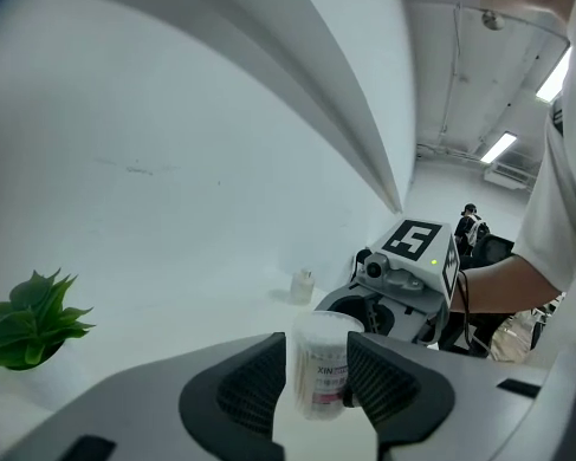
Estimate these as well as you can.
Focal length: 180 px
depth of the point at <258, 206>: 54.3 cm.
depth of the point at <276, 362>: 9.2 cm.
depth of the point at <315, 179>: 74.7 cm.
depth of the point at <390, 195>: 228.8 cm.
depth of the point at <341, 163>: 90.1 cm.
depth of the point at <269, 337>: 9.9 cm.
